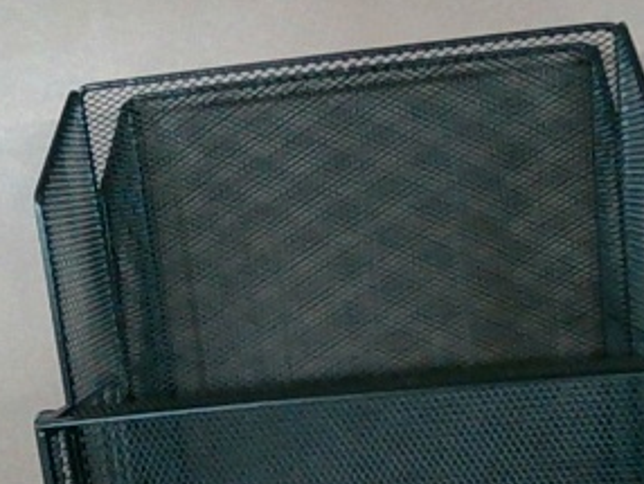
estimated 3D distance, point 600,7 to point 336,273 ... 188 millimeters
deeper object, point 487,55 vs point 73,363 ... point 487,55
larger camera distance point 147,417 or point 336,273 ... point 336,273
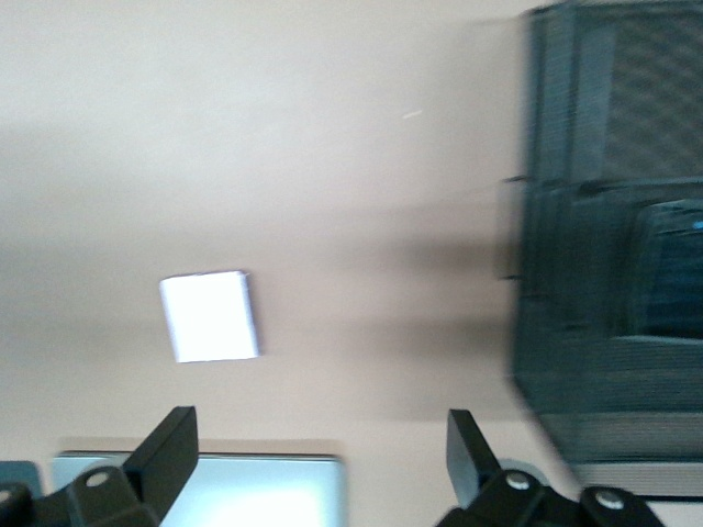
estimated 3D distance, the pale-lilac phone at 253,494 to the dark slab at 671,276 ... 426 millimeters
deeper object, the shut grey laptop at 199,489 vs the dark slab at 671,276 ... the shut grey laptop
